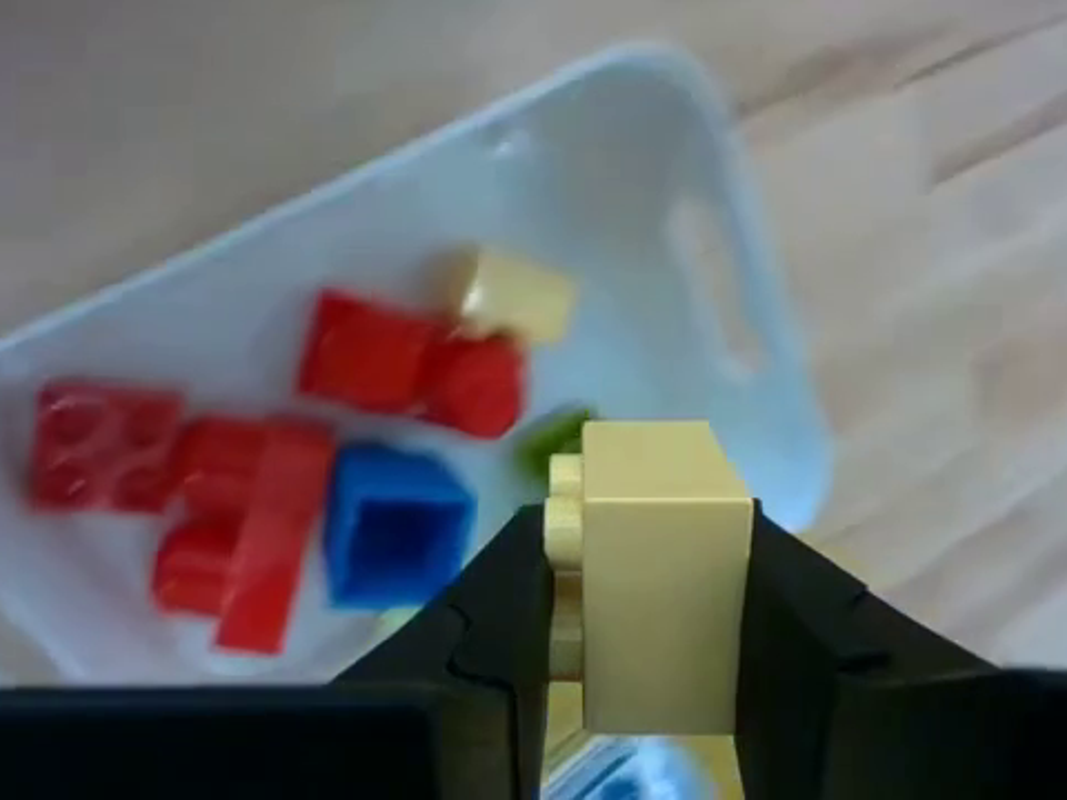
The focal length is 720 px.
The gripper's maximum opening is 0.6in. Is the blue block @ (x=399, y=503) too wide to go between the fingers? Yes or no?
Yes
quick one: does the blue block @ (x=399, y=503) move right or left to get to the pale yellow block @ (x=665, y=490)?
Right
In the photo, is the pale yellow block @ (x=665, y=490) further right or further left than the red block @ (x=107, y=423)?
Right
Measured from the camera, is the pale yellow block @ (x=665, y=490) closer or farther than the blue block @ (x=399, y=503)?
Closer
